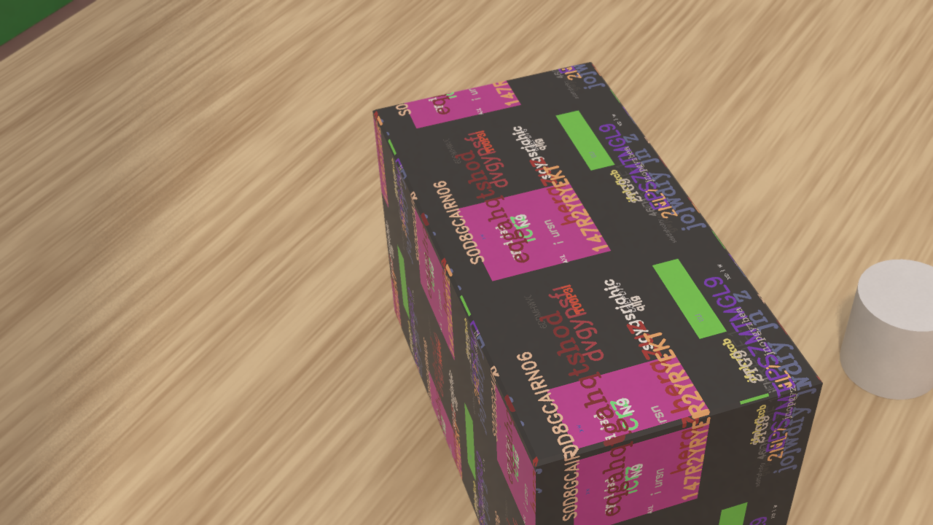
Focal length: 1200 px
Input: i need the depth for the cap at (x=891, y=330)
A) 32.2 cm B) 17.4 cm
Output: A) 32.2 cm
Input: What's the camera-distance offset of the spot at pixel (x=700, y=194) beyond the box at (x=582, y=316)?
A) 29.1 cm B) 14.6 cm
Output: B) 14.6 cm
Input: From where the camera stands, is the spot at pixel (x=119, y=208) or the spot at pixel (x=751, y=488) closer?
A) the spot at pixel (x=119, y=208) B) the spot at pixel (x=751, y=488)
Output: B) the spot at pixel (x=751, y=488)
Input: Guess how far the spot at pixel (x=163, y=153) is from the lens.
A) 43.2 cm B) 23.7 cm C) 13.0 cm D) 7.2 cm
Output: A) 43.2 cm
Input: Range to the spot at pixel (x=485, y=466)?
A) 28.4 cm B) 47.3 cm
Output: A) 28.4 cm
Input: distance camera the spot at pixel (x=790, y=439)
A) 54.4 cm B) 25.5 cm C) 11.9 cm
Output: B) 25.5 cm
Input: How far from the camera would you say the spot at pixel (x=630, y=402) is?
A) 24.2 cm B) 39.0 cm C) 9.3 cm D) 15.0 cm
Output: A) 24.2 cm
